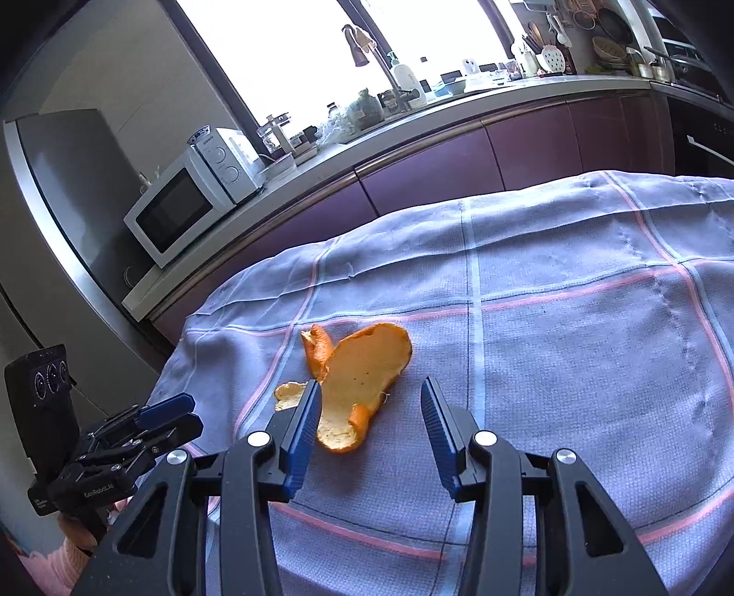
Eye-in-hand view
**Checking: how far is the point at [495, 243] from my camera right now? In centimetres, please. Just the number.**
21.4

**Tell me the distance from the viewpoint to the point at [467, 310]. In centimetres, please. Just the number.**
18.4

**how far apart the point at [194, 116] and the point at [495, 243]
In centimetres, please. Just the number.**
126.0

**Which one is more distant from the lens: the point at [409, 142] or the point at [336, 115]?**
point at [336, 115]

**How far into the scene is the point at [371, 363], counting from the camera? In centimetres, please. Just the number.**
16.4

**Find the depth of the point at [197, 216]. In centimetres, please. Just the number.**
71.5

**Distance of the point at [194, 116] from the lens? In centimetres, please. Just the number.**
77.1

